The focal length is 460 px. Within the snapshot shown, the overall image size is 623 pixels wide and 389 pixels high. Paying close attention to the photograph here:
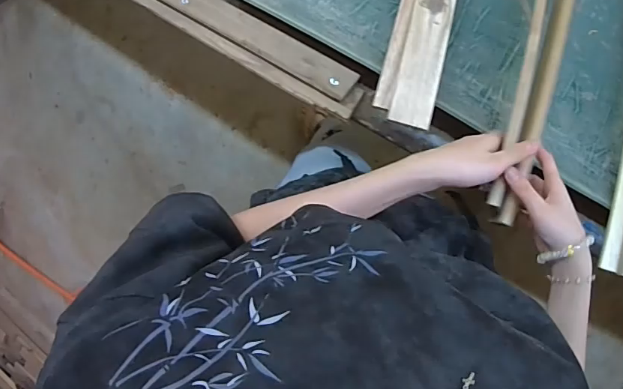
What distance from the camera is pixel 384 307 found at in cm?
21.1

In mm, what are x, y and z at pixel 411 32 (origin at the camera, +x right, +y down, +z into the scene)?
(109, -174, 471)

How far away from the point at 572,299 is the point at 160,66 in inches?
54.07

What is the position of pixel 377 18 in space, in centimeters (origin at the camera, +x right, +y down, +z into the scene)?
(8.1, -21.2, 52.6)

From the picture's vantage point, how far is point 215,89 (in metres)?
1.37

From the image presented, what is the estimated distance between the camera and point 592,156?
0.49 metres

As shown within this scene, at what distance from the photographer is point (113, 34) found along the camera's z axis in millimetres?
1446

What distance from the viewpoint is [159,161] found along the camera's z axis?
1436mm

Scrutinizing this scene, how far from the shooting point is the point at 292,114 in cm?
133.1

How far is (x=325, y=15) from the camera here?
523mm

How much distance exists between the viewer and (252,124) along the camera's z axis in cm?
135.4

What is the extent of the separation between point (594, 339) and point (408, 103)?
1.32 metres

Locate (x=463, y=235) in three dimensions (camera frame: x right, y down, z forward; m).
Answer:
(0.155, 0.046, 0.459)

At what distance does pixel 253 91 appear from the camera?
1341 millimetres
